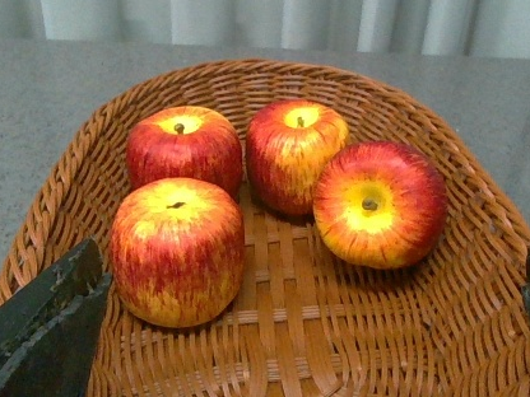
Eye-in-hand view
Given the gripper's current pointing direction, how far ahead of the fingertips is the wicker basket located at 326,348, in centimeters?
8.9 cm in the pointing direction.
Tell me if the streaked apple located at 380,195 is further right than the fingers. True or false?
true
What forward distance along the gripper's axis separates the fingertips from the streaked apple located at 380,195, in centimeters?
13.4 cm from the fingertips.
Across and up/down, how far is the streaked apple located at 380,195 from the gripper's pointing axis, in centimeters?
The gripper should go 5.3 cm to the right and 8.5 cm down.
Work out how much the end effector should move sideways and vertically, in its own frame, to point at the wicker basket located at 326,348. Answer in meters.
The in-plane displacement from the gripper axis to the wicker basket located at 326,348 amounts to 0.025 m to the right and 0.146 m down.
